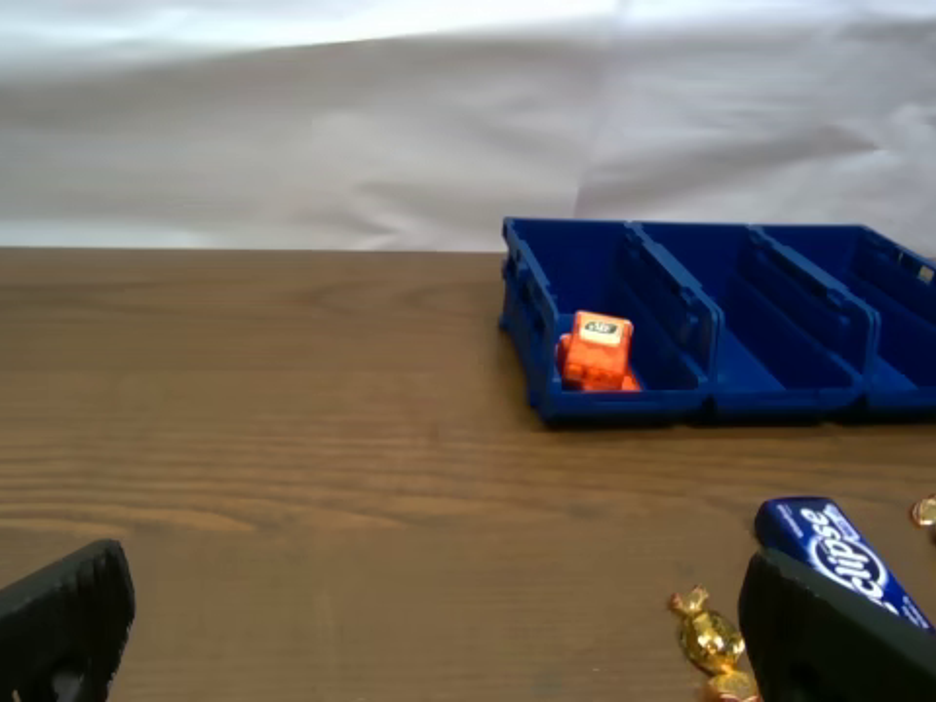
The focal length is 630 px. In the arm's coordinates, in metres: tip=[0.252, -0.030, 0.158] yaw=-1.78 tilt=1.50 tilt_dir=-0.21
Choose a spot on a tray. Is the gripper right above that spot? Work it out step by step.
Tray: at (788, 396)
Going straight down, the gripper lands: below the picture
Error right in the picture ≈ 0.215 m
Error up in the picture ≈ 0.268 m
Picture right, in the arm's axes = (cos(yaw), sin(yaw)) = (cos(-1.78), sin(-1.78)) = (-0.208, -0.978)
Picture up, in the arm's axes = (-sin(yaw), cos(yaw)) = (0.978, -0.208)
Move = error right * picture right + error up * picture up = 0.215 * (-0.208, -0.978) + 0.268 * (0.978, -0.208) = (0.217, -0.266) m
New position = tip + move = (0.252, -0.030) + (0.217, -0.266) = (0.469, -0.296) m
Distance to move = sqrt(0.217^2 + (-0.266)^2) = 0.343 m
Lined up (within 0.02 m)? 0.343 >= 0.02, so no
